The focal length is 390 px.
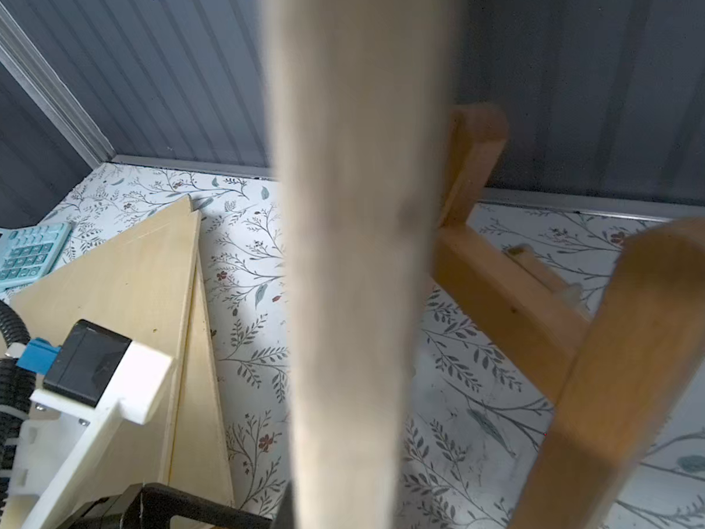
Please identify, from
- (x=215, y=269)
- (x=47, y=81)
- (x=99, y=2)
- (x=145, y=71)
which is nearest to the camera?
(x=215, y=269)

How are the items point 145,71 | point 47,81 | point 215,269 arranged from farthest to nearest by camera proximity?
point 47,81
point 145,71
point 215,269

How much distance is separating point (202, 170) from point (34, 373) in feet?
1.69

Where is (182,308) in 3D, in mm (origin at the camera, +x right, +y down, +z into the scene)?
(-174, 42, 391)

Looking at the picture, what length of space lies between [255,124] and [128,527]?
494 mm

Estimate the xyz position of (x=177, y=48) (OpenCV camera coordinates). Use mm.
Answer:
(-236, -270, 528)

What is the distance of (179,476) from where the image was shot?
27.6cm

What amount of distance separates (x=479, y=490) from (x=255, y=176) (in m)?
0.47

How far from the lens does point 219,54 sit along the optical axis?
1.651 feet

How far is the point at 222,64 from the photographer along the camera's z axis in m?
0.52

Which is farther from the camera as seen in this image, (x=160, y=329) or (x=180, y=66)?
(x=180, y=66)

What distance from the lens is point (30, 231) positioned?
634mm

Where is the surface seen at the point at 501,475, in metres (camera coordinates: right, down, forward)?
(0.106, 0.141, 0.280)

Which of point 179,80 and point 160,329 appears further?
point 179,80

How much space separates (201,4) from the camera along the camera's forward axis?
18.27 inches

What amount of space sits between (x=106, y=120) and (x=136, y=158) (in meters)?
0.08

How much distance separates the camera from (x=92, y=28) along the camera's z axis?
57.2 centimetres

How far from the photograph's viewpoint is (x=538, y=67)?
1.171 feet

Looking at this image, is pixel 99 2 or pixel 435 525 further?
pixel 99 2

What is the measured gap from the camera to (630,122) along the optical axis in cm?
35.0

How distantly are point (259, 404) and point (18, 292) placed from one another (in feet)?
1.47

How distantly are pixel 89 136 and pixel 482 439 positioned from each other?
84.5 cm

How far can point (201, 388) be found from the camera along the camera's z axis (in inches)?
12.86
